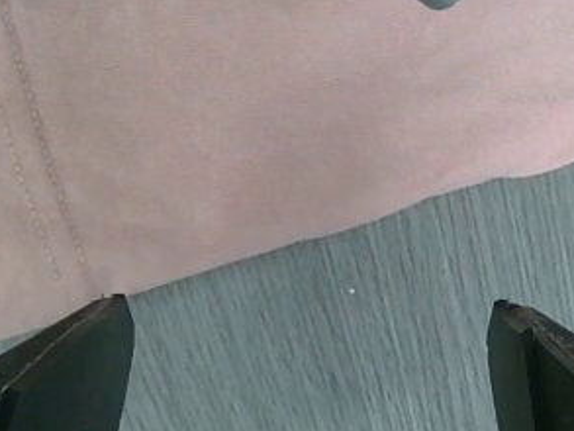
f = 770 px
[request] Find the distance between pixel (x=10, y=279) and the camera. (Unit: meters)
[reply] 0.185 meters
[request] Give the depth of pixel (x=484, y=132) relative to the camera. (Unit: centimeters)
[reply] 20.4 centimeters
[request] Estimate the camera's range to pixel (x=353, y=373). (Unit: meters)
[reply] 0.223 meters
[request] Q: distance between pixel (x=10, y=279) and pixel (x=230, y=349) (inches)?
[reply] 2.3 inches
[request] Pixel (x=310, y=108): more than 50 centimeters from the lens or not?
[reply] no
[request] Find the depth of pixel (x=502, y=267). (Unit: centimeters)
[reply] 23.2 centimeters
